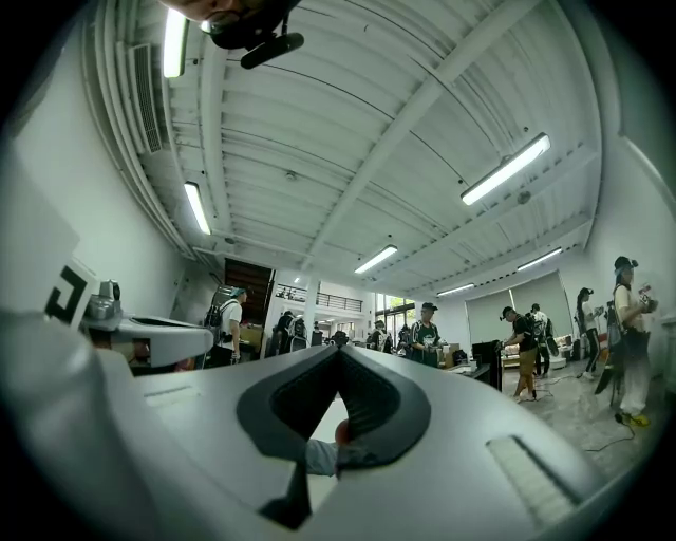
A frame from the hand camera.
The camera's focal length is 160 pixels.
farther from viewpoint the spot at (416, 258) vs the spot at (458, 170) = The spot at (416, 258)
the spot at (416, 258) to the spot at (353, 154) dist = 2.28m
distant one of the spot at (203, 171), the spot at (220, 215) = The spot at (220, 215)
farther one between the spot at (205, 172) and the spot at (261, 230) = The spot at (261, 230)
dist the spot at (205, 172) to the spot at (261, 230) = 1.37m
